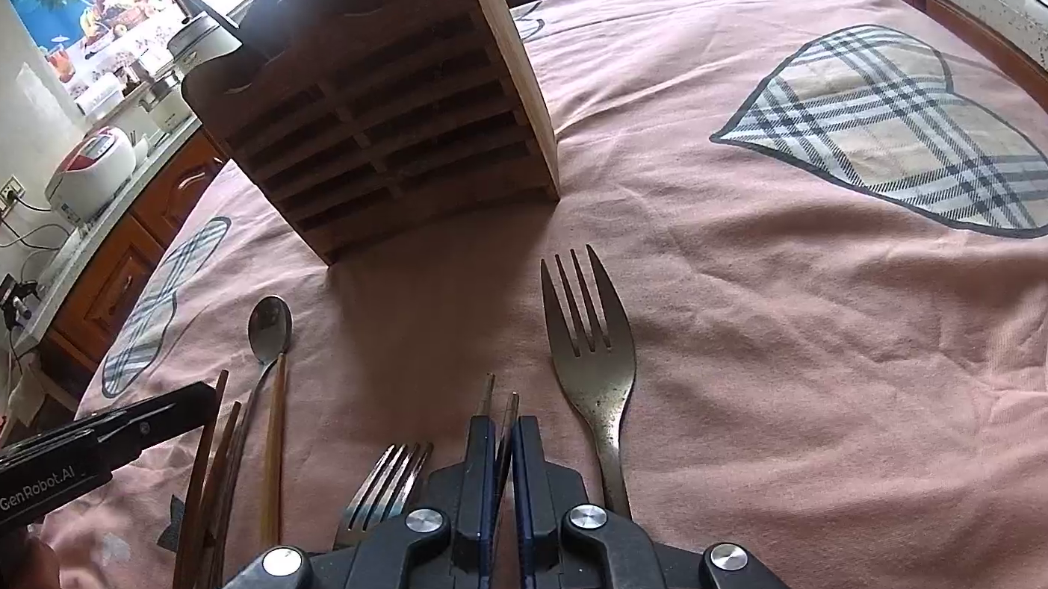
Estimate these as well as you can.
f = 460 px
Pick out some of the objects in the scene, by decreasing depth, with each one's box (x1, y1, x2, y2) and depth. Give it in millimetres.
1. wooden chopstick: [260, 352, 288, 549], 156 mm
2. silver fork: [541, 245, 636, 518], 145 mm
3. silver fork: [333, 443, 432, 550], 141 mm

